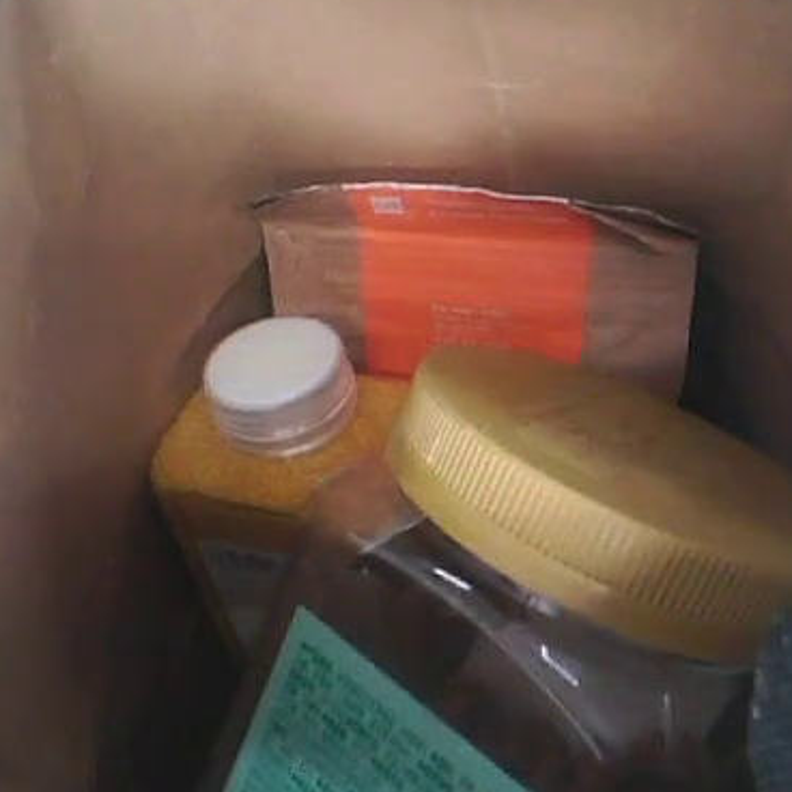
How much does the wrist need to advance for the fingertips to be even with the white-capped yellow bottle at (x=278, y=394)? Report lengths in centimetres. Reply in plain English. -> The gripper's remaining advance to be level with the white-capped yellow bottle at (x=278, y=394) is 18.0 centimetres.
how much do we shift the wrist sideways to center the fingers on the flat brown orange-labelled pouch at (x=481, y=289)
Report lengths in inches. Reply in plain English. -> The left/right gap between the gripper fingers and the flat brown orange-labelled pouch at (x=481, y=289) measures 1.6 inches to the right.
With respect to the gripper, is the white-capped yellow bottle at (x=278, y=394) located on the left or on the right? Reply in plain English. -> To line up with the white-capped yellow bottle at (x=278, y=394), the gripper must shift left.
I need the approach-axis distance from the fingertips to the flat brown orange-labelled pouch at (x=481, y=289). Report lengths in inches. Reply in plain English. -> In the pointing direction, the distance still to close between the jaws and the flat brown orange-labelled pouch at (x=481, y=289) is 8.0 inches.
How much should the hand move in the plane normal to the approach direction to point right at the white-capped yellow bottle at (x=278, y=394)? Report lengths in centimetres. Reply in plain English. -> The sideways and vertical offset from the gripper's axis to the white-capped yellow bottle at (x=278, y=394) is 1.8 centimetres to the left and 3.1 centimetres down.
